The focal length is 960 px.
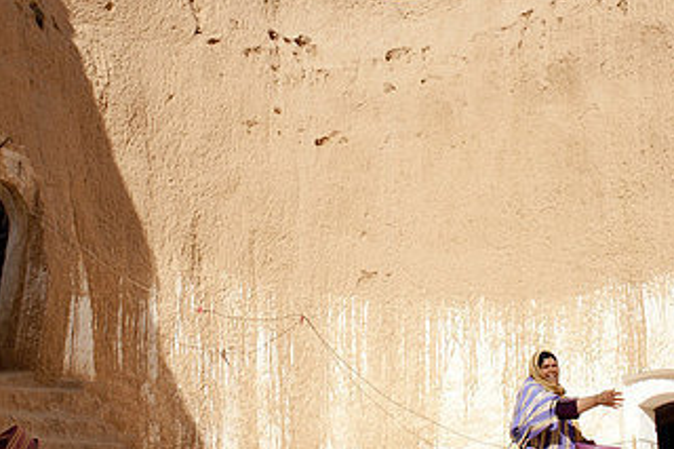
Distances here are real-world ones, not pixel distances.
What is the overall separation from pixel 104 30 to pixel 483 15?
578cm

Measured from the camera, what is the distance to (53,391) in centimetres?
981

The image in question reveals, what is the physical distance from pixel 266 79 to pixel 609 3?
5.22 metres

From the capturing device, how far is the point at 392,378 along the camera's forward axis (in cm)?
1368

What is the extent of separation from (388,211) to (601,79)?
366 cm

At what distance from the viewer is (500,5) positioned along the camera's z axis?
49.0 feet

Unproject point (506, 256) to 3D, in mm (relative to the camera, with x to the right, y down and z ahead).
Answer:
(2427, 451, 13536)

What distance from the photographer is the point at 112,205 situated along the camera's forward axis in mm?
12565

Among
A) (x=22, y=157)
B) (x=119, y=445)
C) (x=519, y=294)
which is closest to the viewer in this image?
(x=119, y=445)

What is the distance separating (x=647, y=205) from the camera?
12.4 metres

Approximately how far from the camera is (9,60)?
11.5 metres

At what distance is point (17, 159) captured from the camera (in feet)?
36.7

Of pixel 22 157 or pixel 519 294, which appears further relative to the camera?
pixel 519 294

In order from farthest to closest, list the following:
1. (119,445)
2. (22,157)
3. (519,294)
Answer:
(519,294), (22,157), (119,445)

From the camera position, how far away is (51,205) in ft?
38.0

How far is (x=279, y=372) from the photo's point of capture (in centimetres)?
1327

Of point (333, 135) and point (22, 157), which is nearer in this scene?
point (22, 157)

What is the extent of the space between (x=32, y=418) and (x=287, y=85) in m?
7.32

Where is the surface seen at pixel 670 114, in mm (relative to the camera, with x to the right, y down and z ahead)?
(4447, -1460, 12501)

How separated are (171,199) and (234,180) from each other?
1126mm

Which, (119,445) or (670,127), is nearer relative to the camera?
(119,445)

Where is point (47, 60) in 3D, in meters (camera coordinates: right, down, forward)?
(-3.64, -2.07, 12.31)

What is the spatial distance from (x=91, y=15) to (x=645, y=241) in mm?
8057
